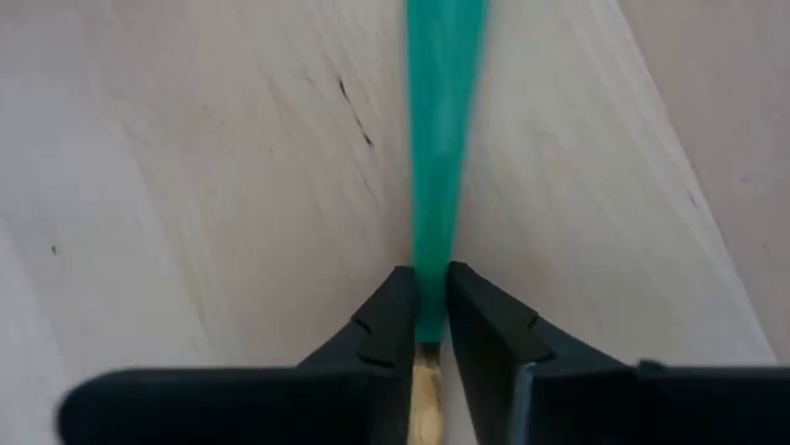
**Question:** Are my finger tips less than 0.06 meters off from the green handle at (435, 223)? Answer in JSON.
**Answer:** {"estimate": true}

